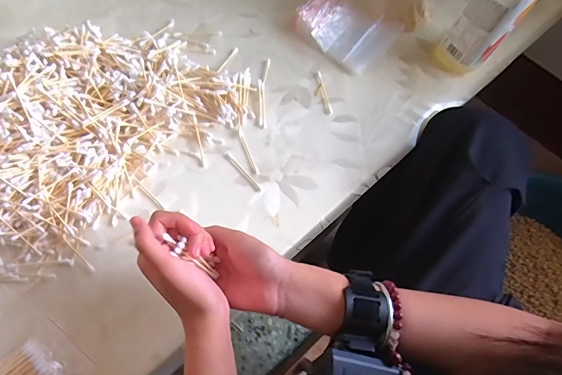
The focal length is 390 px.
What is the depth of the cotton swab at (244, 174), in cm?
50.3
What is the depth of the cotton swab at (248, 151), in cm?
51.4
